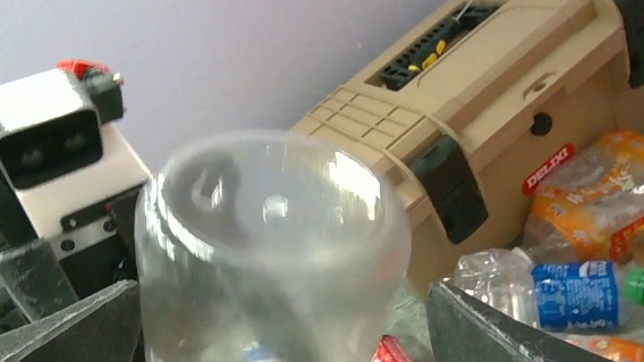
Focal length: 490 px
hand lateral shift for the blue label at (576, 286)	25 centimeters to the right
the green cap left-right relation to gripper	right
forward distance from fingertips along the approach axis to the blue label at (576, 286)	16 centimeters
